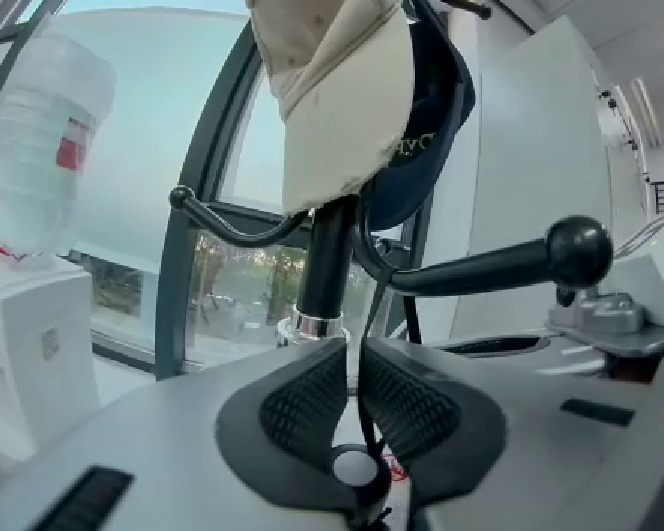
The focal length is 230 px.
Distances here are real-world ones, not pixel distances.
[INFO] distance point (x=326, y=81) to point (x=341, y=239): 97 millimetres
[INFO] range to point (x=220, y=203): 736 millimetres
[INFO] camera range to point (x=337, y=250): 141 millimetres
